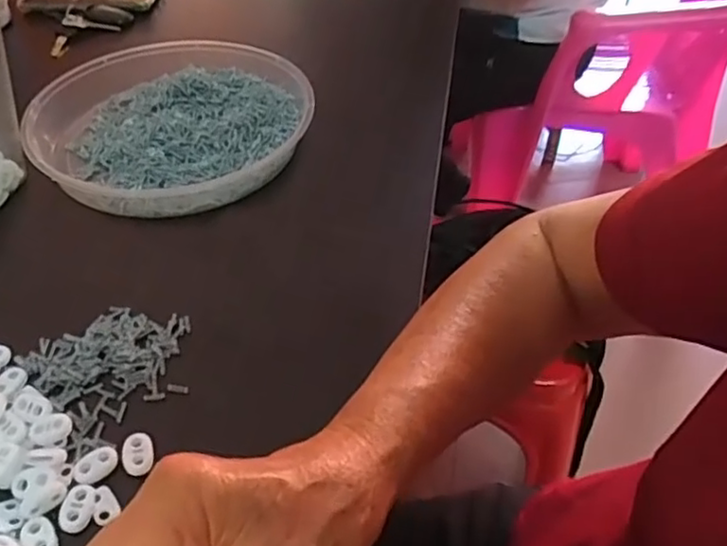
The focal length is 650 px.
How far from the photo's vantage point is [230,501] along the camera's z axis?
0.704 ft

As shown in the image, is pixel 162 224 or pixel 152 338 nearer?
pixel 152 338

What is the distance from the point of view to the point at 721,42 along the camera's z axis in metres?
1.265

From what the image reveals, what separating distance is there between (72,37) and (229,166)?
0.336 metres

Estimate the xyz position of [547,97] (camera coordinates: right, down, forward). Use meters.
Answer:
(0.327, -0.317, 1.187)

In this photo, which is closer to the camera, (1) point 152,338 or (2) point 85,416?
(2) point 85,416

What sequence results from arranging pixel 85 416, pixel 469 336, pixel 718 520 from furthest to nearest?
pixel 85 416 → pixel 469 336 → pixel 718 520

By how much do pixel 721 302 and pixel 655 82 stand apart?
3.936 feet

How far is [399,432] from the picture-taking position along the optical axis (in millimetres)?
264

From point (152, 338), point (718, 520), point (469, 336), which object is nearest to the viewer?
point (718, 520)

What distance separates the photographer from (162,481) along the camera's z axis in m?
0.213

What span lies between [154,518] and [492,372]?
171mm

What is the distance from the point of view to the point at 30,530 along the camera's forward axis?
0.983 ft

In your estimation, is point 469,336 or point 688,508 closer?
point 688,508

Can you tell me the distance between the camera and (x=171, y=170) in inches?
19.76

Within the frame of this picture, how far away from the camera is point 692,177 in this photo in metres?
0.290

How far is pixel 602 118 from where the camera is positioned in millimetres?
1244

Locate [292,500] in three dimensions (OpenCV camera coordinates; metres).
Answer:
(-0.024, 0.076, 0.223)

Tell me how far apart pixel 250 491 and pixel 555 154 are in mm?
1765

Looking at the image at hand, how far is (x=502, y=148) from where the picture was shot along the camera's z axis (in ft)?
4.197

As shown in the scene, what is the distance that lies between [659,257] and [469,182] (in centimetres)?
106.8

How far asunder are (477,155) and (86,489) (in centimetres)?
109.5

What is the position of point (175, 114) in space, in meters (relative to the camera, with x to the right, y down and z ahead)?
(-0.166, -0.140, 0.551)
